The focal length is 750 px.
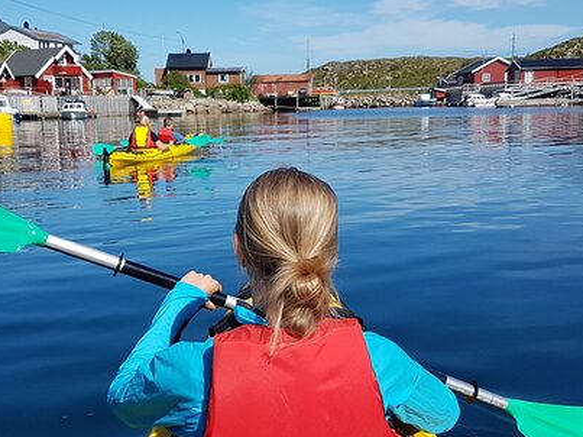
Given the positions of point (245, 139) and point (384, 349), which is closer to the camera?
point (384, 349)

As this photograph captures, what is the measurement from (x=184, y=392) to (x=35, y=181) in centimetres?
1451

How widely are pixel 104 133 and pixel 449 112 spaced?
40246mm

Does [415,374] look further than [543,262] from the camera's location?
No

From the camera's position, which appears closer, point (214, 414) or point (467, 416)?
point (214, 414)

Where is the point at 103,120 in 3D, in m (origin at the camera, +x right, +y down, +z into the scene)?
(-13.66, -7.09, 53.47)

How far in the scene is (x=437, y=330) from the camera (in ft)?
18.8

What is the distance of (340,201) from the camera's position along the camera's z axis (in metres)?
11.9

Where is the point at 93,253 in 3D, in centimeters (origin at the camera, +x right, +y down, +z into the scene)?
(-98, 18, 366)

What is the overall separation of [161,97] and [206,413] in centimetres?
7552

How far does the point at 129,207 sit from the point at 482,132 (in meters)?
23.4

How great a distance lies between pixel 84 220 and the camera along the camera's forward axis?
1061 cm

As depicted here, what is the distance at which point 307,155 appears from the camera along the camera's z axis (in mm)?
21955

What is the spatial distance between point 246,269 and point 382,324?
146 inches

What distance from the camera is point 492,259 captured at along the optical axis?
7907 millimetres

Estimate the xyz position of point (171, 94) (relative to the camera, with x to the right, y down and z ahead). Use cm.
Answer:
(-1256, -1293, 7735)

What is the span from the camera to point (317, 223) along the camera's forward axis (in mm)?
2172

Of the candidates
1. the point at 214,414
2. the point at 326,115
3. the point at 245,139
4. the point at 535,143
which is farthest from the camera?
the point at 326,115

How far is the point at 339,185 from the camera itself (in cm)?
1414

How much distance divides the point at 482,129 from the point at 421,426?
3371cm

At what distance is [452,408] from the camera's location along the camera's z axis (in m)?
2.56

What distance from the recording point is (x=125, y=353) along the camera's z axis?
5224 mm

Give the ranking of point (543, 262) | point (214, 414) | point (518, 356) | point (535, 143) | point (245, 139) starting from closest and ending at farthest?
1. point (214, 414)
2. point (518, 356)
3. point (543, 262)
4. point (535, 143)
5. point (245, 139)
